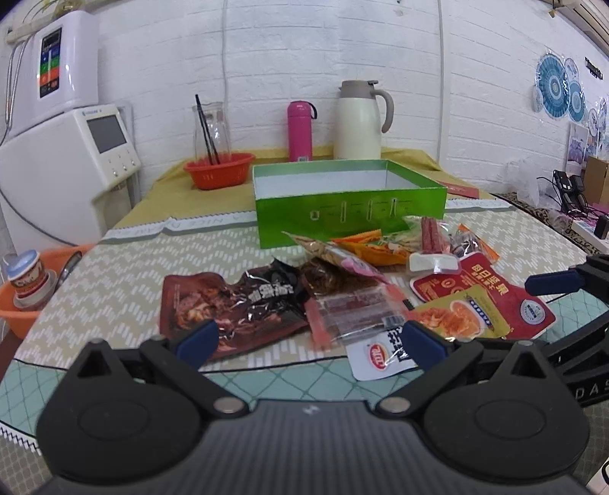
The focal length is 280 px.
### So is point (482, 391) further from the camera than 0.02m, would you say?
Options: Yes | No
Yes

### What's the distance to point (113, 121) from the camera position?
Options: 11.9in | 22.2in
22.2in

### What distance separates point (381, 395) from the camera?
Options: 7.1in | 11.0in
7.1in

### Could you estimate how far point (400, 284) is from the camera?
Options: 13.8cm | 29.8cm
29.8cm

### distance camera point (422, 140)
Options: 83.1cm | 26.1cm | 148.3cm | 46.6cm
83.1cm

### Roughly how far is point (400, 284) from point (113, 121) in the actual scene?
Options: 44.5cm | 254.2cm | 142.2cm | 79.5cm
79.5cm

